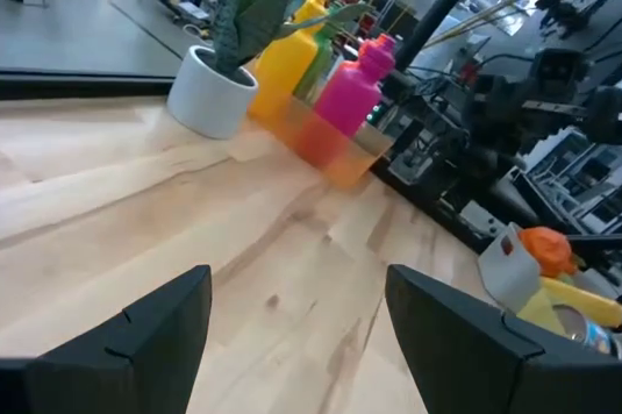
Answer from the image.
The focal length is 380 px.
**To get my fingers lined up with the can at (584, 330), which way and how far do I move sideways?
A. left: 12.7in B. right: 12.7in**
B

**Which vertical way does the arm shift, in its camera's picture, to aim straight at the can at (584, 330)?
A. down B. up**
A

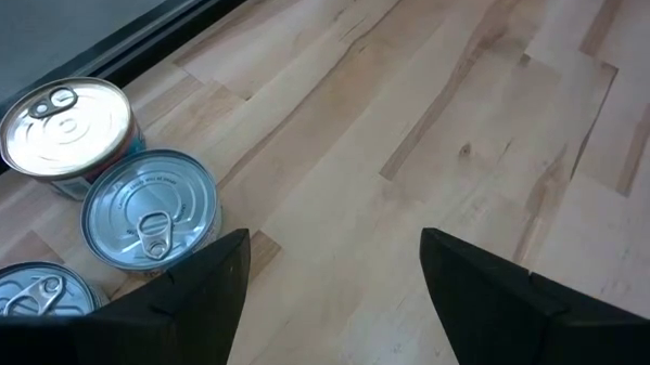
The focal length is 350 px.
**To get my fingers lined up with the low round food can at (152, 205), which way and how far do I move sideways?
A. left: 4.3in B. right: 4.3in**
A

